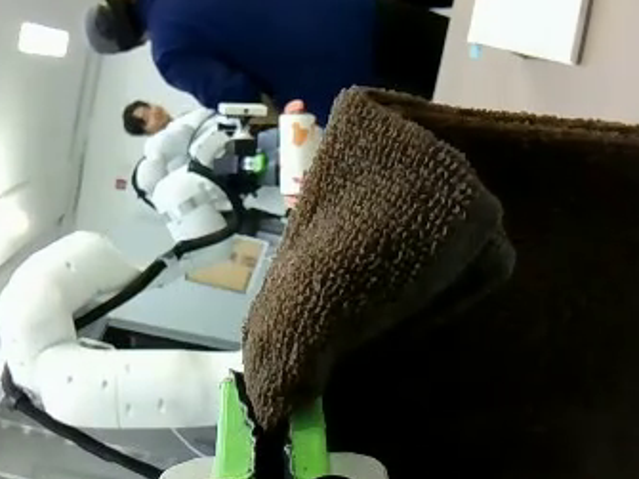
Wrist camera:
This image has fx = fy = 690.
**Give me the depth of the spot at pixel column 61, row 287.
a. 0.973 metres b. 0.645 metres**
a

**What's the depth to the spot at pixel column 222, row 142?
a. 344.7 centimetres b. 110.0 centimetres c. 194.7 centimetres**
b

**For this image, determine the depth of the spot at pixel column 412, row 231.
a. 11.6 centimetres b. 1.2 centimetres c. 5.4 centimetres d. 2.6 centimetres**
a

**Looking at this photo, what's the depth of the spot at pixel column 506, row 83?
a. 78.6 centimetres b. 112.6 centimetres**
a

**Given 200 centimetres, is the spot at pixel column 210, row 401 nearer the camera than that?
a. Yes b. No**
a

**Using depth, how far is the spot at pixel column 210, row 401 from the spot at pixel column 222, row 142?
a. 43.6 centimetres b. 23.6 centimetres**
a

